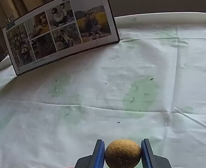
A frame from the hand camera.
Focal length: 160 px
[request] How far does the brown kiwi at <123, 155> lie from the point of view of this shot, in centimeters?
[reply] 10.6 centimeters
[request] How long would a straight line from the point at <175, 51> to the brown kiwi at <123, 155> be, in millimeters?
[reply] 210 millimeters
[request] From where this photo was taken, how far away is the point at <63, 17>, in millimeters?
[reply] 343 millimeters
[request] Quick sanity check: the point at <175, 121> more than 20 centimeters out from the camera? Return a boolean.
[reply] false
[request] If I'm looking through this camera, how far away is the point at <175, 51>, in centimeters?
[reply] 25.2 centimeters
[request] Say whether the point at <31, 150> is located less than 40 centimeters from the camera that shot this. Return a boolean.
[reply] true
